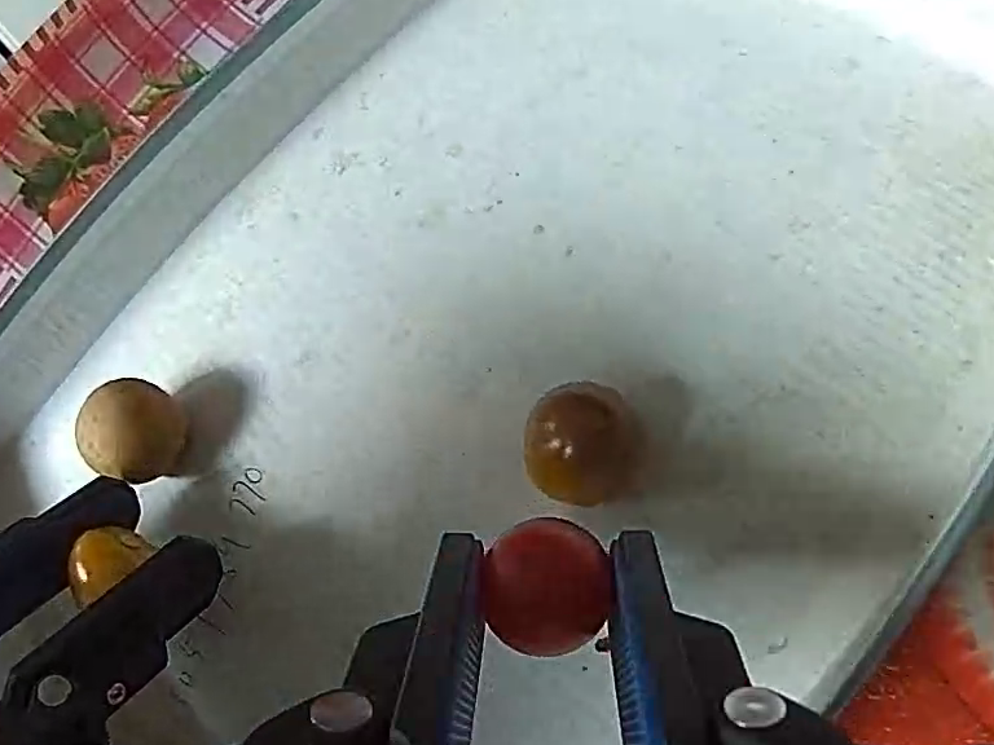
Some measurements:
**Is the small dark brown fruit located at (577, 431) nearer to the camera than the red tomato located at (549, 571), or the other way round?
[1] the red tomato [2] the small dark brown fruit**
1

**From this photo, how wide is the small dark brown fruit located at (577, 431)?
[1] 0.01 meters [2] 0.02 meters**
2

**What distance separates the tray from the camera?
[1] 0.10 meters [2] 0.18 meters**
2

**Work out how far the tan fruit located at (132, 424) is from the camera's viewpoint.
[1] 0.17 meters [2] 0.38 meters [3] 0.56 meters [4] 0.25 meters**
1

